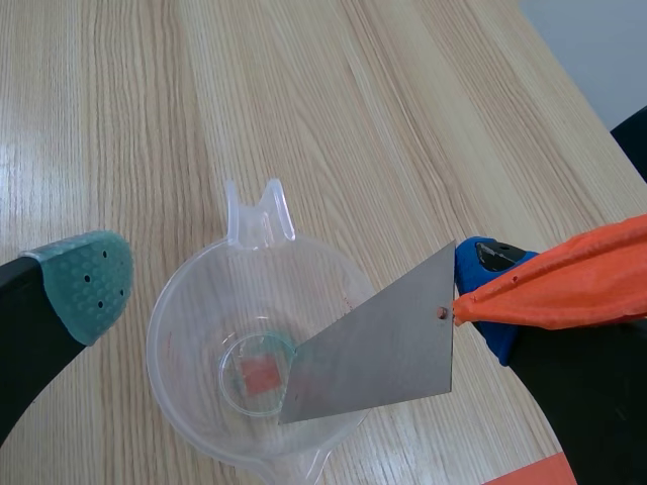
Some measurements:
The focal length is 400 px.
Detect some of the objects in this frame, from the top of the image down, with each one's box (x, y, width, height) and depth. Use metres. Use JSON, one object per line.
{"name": "clear plastic bowl", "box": [147, 180, 227, 305], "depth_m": 0.242}
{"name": "orange paper", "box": [454, 214, 193, 115], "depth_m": 0.065}
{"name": "red block", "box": [241, 355, 40, 41], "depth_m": 0.235}

